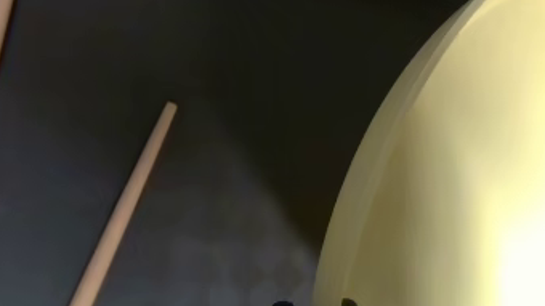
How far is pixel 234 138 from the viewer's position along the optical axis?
21.9 centimetres

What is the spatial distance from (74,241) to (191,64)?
0.082 meters

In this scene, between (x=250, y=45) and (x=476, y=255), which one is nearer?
(x=476, y=255)

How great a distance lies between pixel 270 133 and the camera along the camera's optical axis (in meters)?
0.225

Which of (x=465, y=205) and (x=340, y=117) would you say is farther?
(x=340, y=117)

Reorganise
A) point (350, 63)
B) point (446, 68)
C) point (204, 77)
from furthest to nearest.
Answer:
point (350, 63)
point (204, 77)
point (446, 68)

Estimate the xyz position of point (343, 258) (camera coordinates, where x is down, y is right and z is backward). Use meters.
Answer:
(0.018, 0.012, -0.090)

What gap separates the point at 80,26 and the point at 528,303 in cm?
18.1

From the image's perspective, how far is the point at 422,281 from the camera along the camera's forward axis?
0.361 feet

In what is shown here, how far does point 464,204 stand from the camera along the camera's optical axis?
114 millimetres

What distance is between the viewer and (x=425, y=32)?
0.257 meters

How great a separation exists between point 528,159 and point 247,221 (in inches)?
4.80

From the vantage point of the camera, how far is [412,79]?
10.3 centimetres

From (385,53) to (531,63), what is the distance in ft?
0.435

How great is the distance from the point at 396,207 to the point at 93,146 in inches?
5.25

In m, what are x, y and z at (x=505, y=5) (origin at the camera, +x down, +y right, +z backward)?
(-0.033, 0.052, -0.112)

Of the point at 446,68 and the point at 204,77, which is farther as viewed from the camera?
the point at 204,77

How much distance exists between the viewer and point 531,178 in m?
0.122

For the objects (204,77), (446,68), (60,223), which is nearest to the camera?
(446,68)

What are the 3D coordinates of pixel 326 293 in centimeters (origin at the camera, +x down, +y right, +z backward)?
(2.4, 0.9, -8.8)

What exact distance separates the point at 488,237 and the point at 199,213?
0.122 meters

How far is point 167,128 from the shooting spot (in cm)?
21.1

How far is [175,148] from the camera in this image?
21.1 cm
